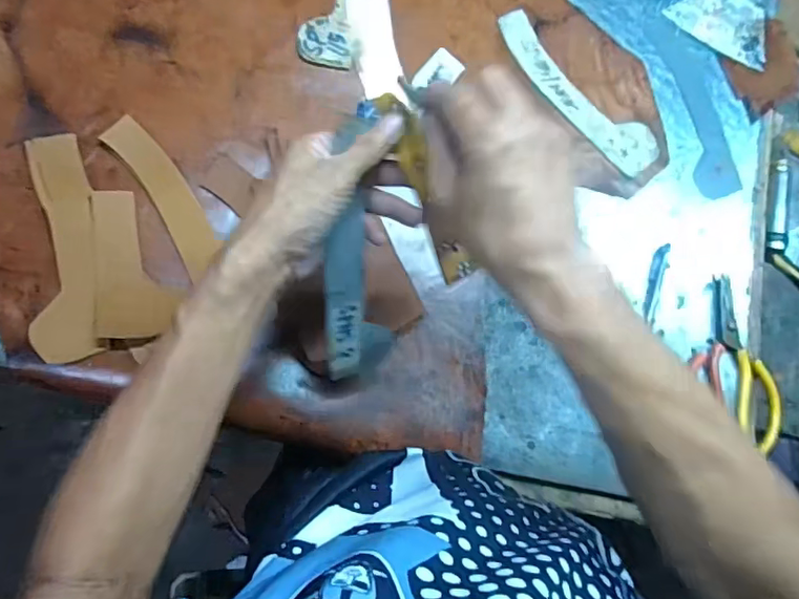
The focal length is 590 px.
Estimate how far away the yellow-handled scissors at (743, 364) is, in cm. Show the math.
Opposite edges: (724, 274), (770, 455)
Real size across the view ~ 18.3 cm
Size in the image = sqrt((770 - 724)**2 + (455 - 274)**2) = 187 px
Depth = focal length * real size / size in the image = 590 * 18.3 / 187 = 57.7 cm
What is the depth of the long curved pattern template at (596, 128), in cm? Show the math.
Opposite edges: (500, 18), (655, 173)
Real size across the view ~ 22.3 cm
Size in the image = sqrt((655 - 500)**2 + (173 - 18)**2) = 219 px
Depth = focal length * real size / size in the image = 590 * 22.3 / 219 = 60.1 cm
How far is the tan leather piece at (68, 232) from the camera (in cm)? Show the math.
Opposite edges: (53, 135), (65, 365)
Real size across the view ~ 19.2 cm
Size in the image = sqrt((65 - 53)**2 + (365 - 135)**2) = 230 px
Depth = focal length * real size / size in the image = 590 * 19.2 / 230 = 49.3 cm
